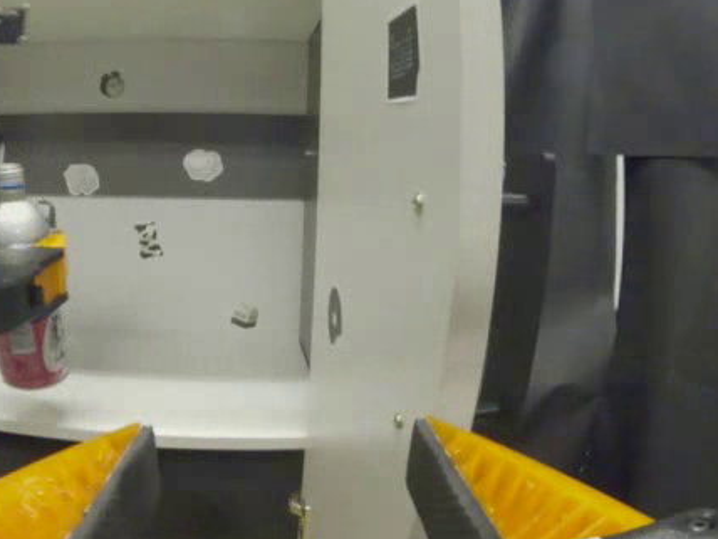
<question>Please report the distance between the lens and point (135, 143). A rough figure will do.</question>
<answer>Somewhere near 614 millimetres.</answer>
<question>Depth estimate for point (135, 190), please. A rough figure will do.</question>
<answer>That's 628 millimetres.</answer>
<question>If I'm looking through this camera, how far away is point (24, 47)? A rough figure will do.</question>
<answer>I'd say 545 millimetres.</answer>
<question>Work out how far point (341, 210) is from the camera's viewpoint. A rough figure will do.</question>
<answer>Close to 340 millimetres.</answer>
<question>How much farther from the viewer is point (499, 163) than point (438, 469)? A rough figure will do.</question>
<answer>It's 46 millimetres deeper.</answer>
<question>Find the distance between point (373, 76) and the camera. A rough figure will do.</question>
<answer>Looks like 264 millimetres.</answer>
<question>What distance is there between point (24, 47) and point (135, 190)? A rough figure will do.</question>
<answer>Roughly 274 millimetres.</answer>
